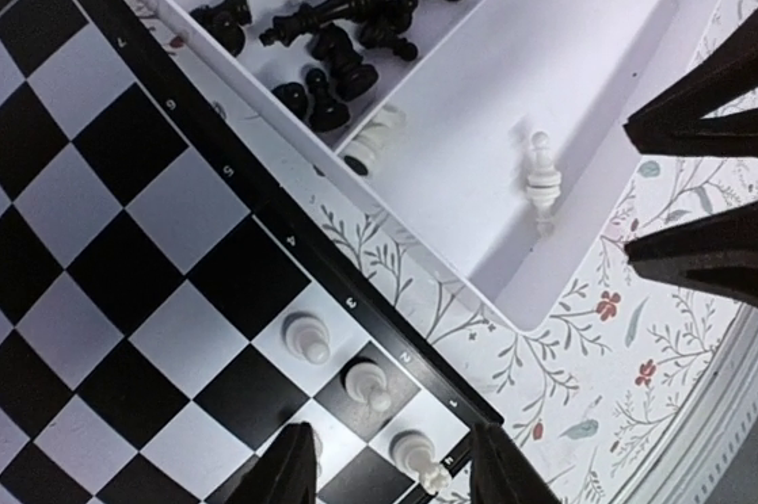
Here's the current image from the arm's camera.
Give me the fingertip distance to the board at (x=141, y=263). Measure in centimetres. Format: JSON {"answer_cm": 10.4}
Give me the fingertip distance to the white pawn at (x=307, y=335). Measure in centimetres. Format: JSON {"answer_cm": 7.2}
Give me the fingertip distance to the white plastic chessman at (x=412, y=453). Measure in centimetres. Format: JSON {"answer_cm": 8.3}
